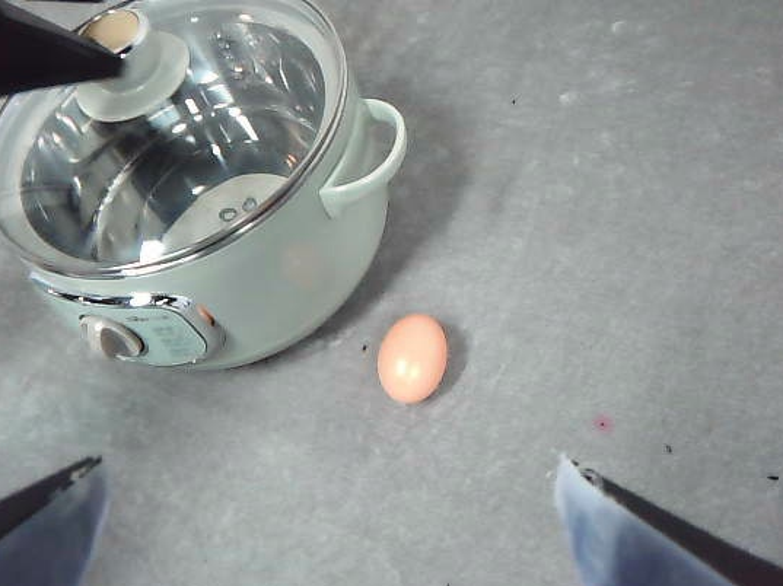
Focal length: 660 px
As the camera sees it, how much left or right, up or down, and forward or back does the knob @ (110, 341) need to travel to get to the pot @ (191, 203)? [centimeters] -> 1.8 right, then 11.3 up, then 13.3 forward
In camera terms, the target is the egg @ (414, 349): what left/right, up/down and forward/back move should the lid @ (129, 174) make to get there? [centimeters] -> 20.8 right, then 13.4 down, then 10.5 back
